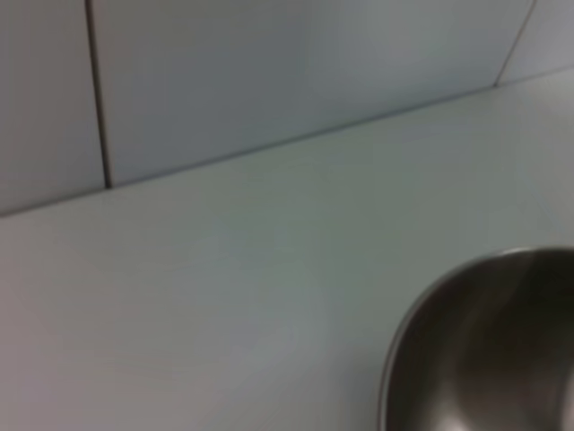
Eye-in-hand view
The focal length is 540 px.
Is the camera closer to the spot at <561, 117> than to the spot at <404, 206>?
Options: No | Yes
No
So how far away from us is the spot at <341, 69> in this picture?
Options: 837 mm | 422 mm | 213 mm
422 mm
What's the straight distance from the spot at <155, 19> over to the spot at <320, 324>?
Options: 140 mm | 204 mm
204 mm
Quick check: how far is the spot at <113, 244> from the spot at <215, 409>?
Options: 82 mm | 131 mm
131 mm
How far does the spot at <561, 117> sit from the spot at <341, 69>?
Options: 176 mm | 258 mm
258 mm
